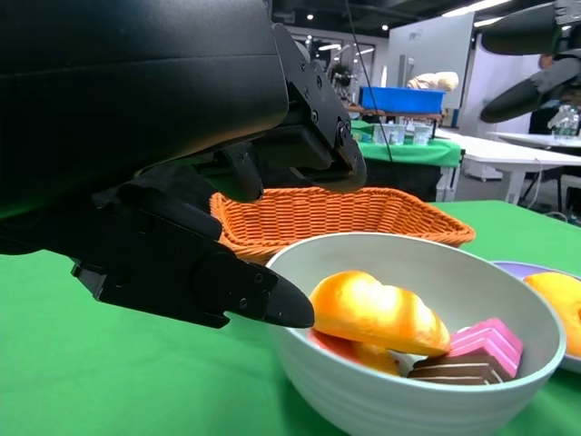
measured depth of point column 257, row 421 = 0.255 meters
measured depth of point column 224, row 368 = 0.302 meters
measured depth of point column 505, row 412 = 0.182 meters
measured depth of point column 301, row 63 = 0.132 meters
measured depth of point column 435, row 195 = 1.164 meters
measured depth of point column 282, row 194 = 0.509 meters
